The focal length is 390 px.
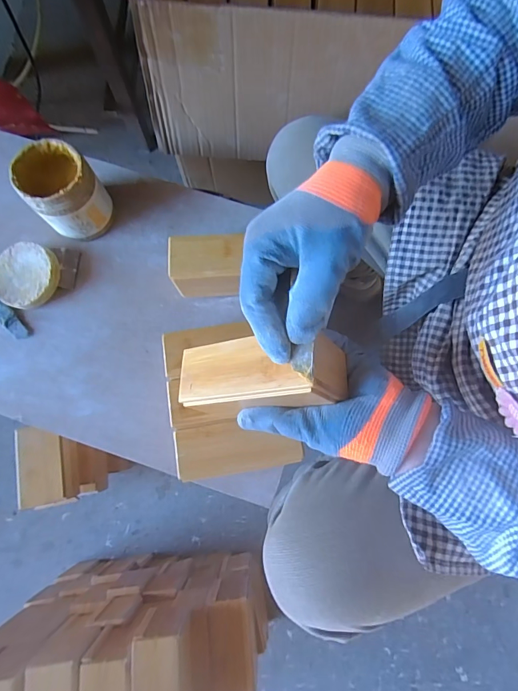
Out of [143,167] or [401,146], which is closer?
[401,146]

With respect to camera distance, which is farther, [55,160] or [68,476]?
[68,476]

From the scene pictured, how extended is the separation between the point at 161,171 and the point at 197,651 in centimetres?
100.2

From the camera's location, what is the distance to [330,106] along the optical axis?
554mm

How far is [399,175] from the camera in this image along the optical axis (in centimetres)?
24.7

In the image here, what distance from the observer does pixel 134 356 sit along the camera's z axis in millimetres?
497

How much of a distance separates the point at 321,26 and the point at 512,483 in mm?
527

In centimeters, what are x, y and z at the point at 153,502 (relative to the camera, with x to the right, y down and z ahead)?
(-21.3, 31.8, 83.7)

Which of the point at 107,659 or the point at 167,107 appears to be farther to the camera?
the point at 167,107

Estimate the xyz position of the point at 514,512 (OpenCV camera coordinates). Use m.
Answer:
(0.176, 0.114, 0.271)

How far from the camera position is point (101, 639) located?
0.485 m

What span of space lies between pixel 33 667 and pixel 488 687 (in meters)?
0.806

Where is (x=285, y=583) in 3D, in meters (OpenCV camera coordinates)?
(0.025, 0.215, 0.370)

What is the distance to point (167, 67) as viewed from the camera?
20.17 inches

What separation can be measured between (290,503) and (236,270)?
254 millimetres

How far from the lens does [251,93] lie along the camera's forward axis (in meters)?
0.538

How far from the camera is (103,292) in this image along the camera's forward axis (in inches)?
20.27

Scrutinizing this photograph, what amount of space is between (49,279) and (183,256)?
0.181m

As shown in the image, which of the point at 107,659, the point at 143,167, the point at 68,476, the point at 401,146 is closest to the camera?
the point at 401,146

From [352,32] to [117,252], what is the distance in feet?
1.329

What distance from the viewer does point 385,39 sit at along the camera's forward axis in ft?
1.541

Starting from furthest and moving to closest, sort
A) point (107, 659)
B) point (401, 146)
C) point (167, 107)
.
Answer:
point (167, 107) → point (107, 659) → point (401, 146)

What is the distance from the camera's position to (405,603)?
14.52 inches
